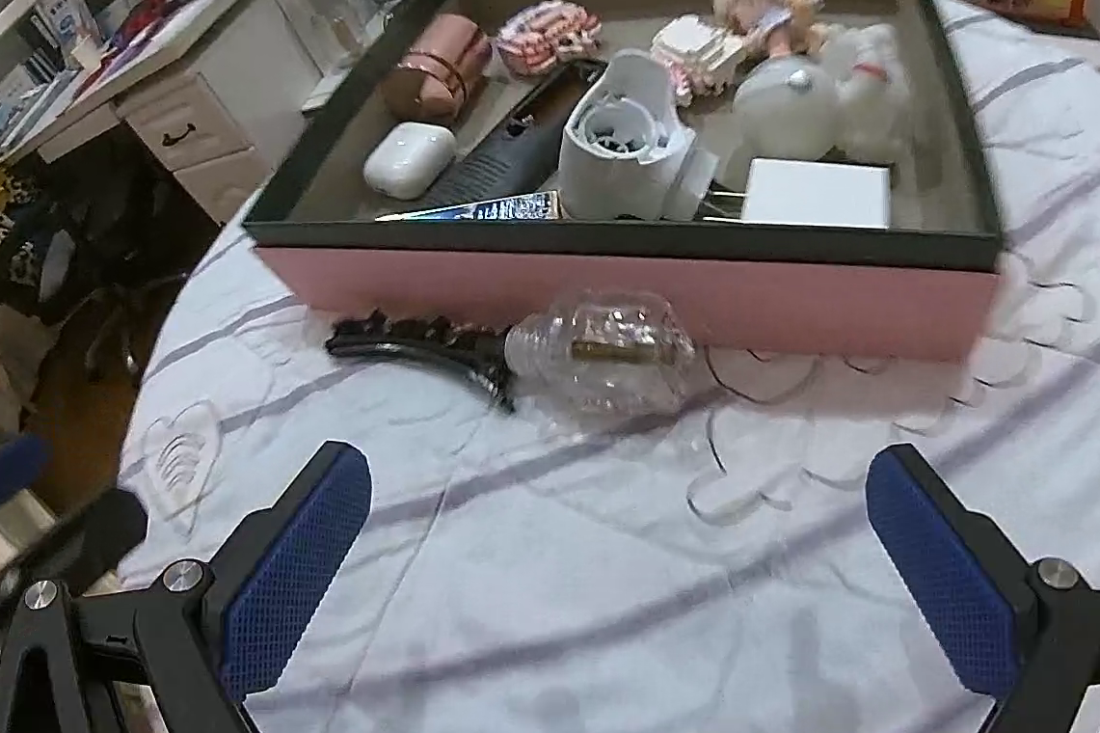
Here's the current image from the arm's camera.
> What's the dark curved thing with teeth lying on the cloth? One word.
Clip
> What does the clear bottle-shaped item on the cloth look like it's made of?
Transparent plastic
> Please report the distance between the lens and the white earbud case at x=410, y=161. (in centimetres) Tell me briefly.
26.9cm, roughly.
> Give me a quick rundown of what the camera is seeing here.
A gripper with two blue-padded jaws is open over a white cloth with purplish stripes and heart outlines. Ahead of it is an open box holding assorted small items, with a few more things lying on the cloth in front. A white desk with drawers and a dark chair base are off to the left.
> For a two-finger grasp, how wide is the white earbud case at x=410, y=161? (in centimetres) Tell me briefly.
Somewhere near 4.3cm.
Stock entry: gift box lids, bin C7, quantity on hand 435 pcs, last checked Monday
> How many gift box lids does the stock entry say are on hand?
435 pcs
